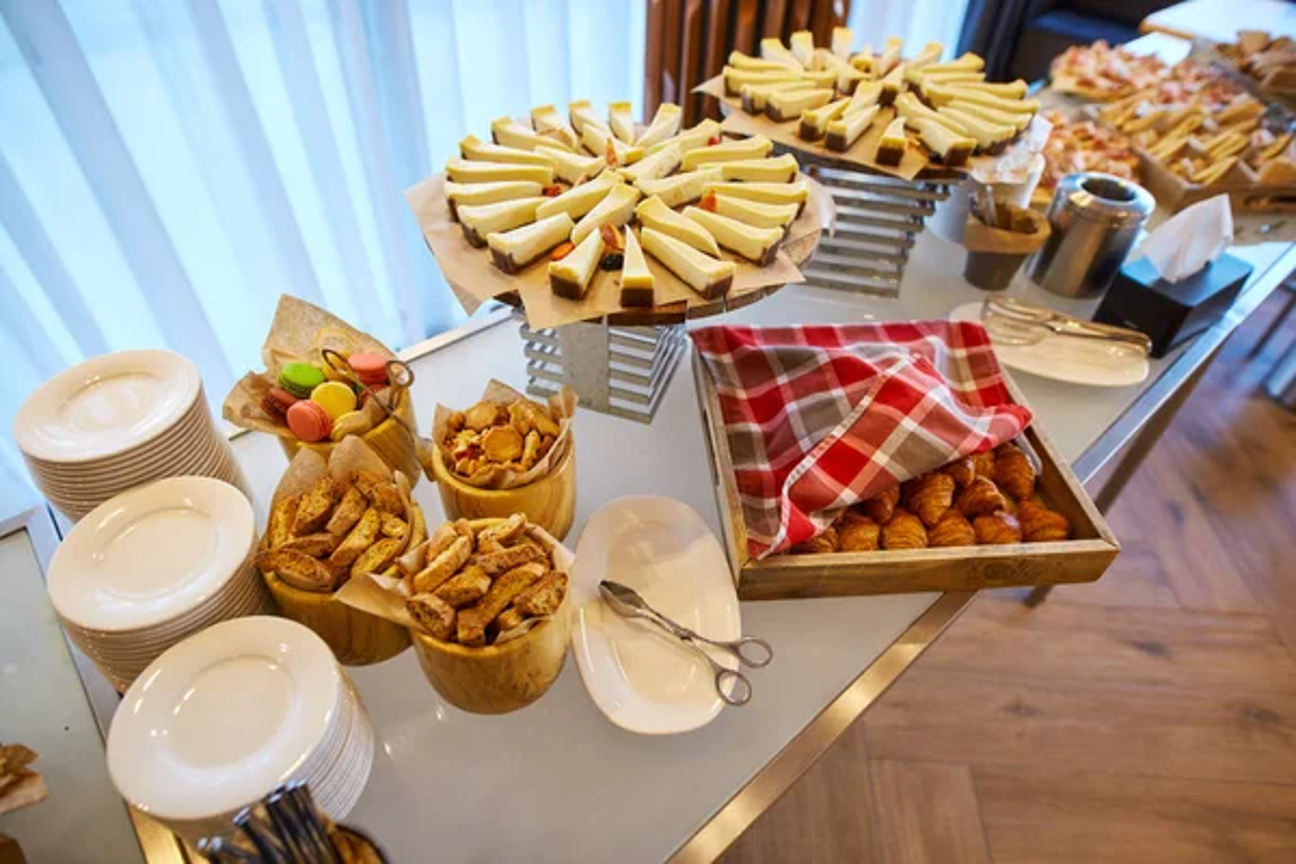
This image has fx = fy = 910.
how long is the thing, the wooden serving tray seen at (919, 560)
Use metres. 0.428
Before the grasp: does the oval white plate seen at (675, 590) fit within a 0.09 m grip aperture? nope
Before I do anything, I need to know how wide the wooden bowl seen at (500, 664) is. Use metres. 0.164
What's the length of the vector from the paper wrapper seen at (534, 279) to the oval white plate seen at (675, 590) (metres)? 0.387
